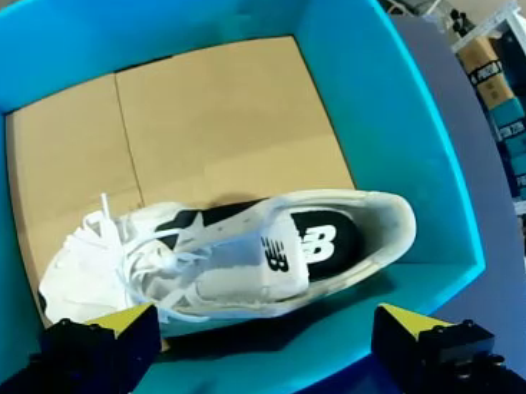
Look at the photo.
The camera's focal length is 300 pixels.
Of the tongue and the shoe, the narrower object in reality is the tongue.
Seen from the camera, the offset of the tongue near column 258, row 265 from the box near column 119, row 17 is 4.8in right, 7.7in down and 0.9in back.
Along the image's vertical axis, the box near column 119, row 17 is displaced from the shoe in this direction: up.
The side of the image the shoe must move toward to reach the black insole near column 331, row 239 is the right.
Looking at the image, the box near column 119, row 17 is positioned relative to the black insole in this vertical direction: up.
